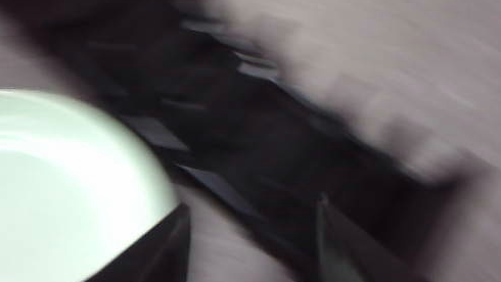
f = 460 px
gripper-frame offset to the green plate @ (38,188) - left 137 mm, then down 82 mm, then forward 152 mm
